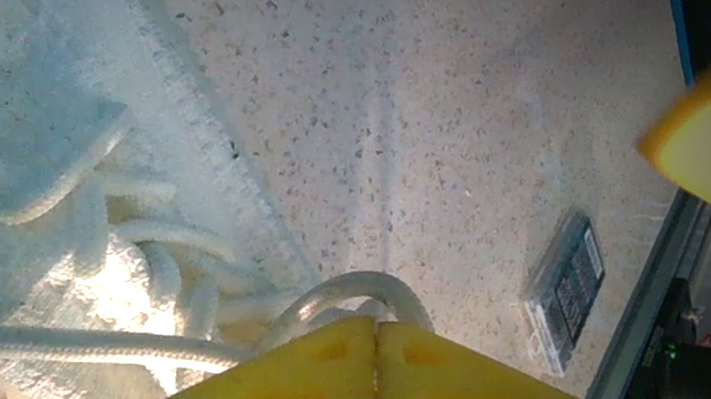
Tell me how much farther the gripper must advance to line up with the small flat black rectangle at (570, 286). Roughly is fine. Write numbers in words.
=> Twenty-one centimetres
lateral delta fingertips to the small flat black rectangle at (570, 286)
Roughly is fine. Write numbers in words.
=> Right by eleven centimetres
